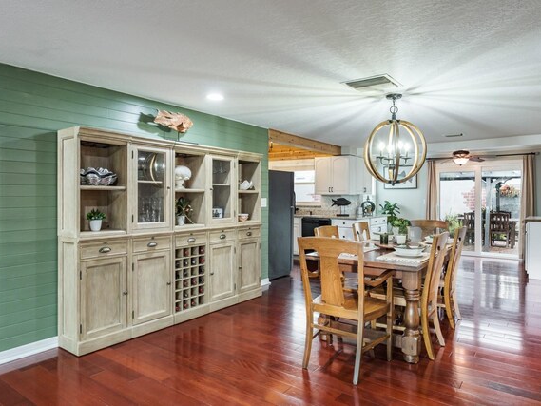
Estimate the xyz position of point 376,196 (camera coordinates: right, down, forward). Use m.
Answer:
(2.60, -0.16, 9.40)

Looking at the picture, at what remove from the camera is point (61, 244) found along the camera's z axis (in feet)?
11.4

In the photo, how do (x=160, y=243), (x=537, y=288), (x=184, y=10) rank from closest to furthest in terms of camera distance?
(x=184, y=10) → (x=160, y=243) → (x=537, y=288)

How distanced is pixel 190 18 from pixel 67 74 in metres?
1.69

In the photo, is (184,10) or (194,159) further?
(194,159)

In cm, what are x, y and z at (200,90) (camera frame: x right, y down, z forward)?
(-70, -112, 388)

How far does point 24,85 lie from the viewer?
329cm

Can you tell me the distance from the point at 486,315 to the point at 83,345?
413cm

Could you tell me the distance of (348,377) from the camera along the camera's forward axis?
286 centimetres

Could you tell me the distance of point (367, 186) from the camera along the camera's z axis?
854 centimetres

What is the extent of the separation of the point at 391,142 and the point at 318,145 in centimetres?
364

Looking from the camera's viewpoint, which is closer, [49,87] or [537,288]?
[49,87]

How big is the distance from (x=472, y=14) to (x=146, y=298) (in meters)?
3.50

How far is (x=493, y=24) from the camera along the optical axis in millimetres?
2340

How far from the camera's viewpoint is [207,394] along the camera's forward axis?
2.66m

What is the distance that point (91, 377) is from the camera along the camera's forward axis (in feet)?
9.57

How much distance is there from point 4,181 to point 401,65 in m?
3.34

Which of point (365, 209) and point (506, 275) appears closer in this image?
point (506, 275)

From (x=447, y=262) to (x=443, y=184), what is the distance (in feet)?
17.0

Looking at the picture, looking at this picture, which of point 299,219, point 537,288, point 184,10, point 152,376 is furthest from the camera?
point 299,219

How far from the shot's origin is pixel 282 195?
6.37 m

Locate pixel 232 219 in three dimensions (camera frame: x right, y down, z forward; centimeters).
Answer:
(-47, 20, 481)

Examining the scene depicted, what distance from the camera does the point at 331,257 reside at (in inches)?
113
